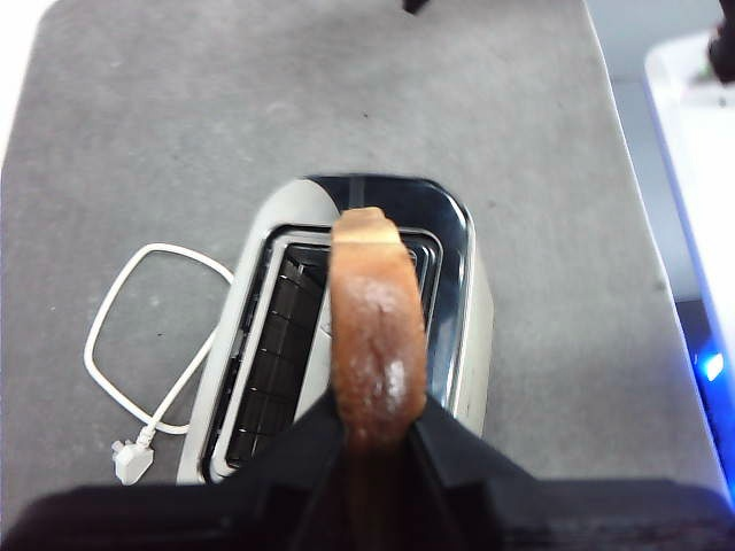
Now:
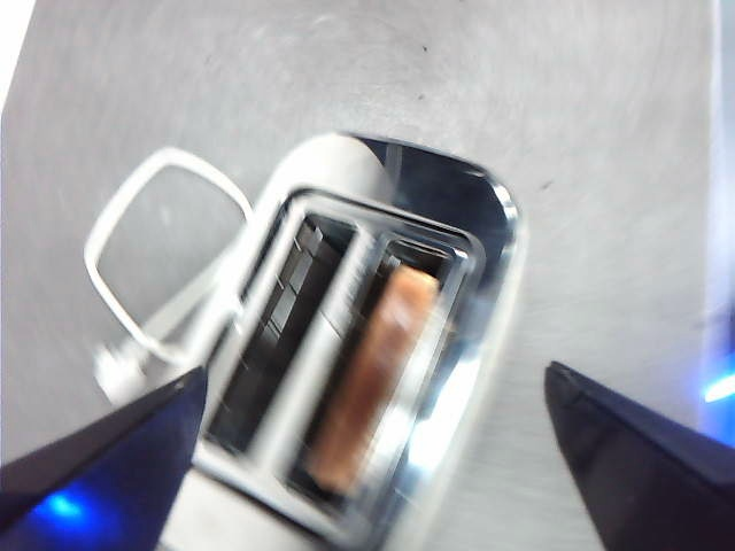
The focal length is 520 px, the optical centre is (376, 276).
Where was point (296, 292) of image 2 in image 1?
[287, 317]
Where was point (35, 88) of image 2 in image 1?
[15, 211]
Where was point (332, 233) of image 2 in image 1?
[312, 262]
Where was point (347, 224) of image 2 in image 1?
[324, 246]
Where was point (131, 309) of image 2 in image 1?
[132, 394]
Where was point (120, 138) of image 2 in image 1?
[102, 239]
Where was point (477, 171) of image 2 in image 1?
[426, 183]
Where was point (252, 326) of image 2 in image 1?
[251, 354]
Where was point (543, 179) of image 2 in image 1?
[488, 201]
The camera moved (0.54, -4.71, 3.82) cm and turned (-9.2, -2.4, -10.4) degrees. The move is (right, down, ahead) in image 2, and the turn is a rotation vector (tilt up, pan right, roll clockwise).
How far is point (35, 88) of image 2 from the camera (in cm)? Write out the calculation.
In image 1: (15, 211)
Lens distortion: small
Without the rotation = (15, 211) rotated by (9.2, 2.4, 10.4) degrees = (57, 63)
Parallax in y = 63 - 88 = -25 px
Pixels from centre = 63 - 276 = -213 px
Depth = (focal length × move down - pixels from centre × move ahead) / parallax = (520 × (-4.71) - (-213) × 3.82) / (-25) = (-2449.2 - (-813.66)) / (-25) = -1635.54 / (-25) = 65.4 cm
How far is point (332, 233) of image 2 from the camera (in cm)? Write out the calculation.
In image 1: (312, 262)
Lens distortion: small
Without the rotation = (312, 262) rotated by (9.2, 2.4, 10.4) degrees = (344, 168)
Parallax in y = 168 - 233 = -65 px
Pixels from centre = 168 - 276 = -108 px
Depth = (focal length × move down - pixels from centre × move ahead) / parallax = (520 × (-4.71) - (-108) × 3.82) / (-65) = (-2449.2 - (-412.56)) / (-65) = -2036.64 / (-65) = 31.3 cm
